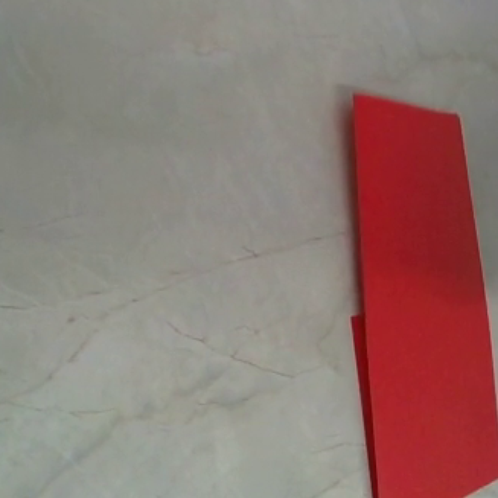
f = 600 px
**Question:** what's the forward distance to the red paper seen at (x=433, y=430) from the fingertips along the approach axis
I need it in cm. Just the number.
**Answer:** 14.2

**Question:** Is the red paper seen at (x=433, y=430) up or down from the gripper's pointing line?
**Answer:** down

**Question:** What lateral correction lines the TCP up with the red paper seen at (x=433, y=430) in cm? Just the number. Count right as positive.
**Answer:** 9.2

